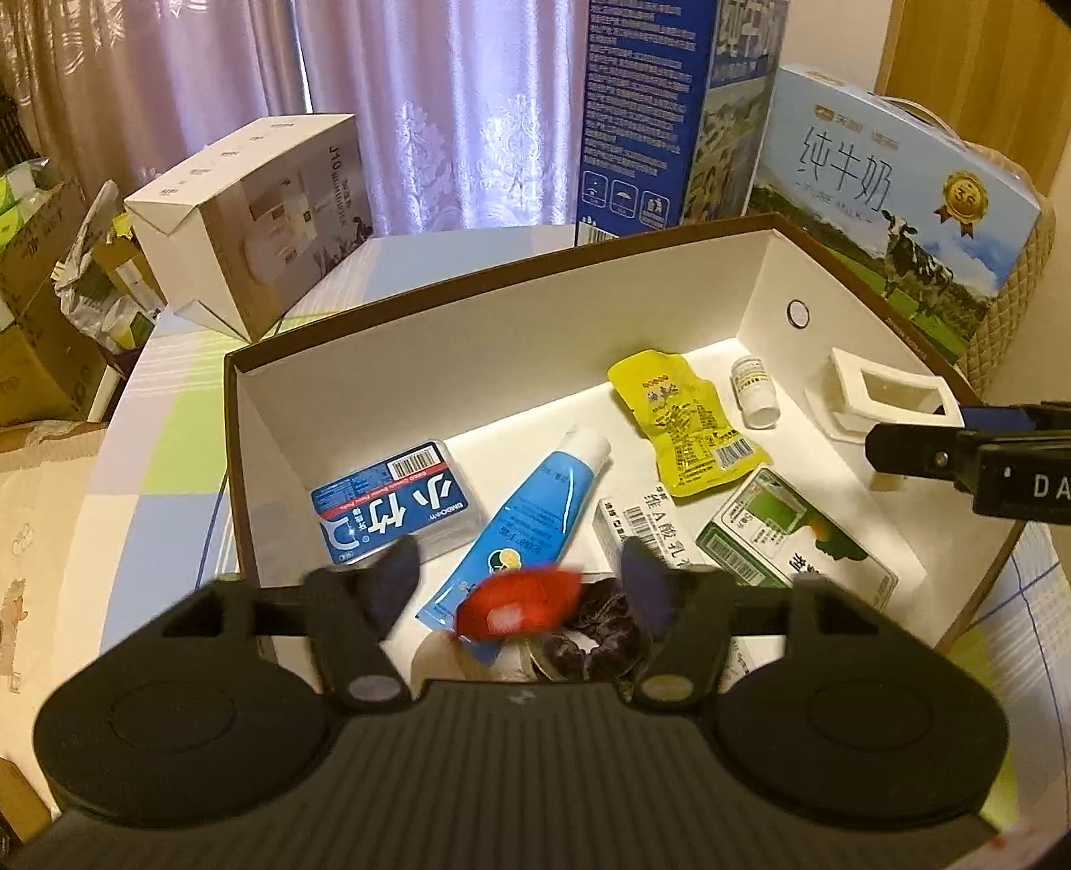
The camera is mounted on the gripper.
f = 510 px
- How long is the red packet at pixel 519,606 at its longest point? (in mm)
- approximately 55 mm
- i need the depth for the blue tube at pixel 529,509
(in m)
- approximately 0.253 m
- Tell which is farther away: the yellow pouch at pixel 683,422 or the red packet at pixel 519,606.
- the yellow pouch
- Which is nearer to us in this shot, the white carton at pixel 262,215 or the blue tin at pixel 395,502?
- the blue tin
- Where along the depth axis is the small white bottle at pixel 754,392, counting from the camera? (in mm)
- approximately 300 mm
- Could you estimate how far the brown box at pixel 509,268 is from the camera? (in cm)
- approximately 22.1 cm
